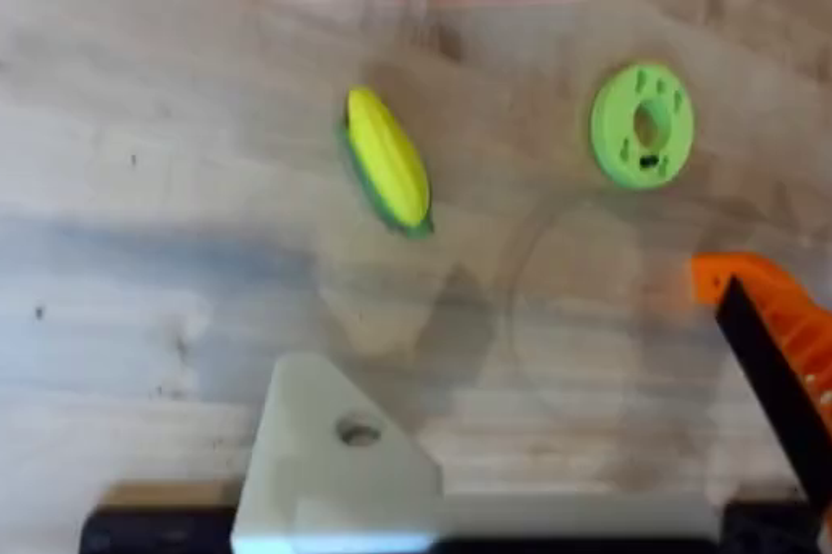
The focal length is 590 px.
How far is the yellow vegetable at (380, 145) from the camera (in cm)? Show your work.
Actual size ≈ 10.0 cm
Edge pixels: (355, 85), (418, 236)
Size in the image = sqrt((418 - 355)^2 + (236 - 85)^2) = 164 px
Distance = focal length * actual size / size in the image = 590 * 10.0 / 164 = 36.0 cm
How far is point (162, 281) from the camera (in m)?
0.33
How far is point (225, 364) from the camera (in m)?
0.34
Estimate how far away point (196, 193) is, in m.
0.33
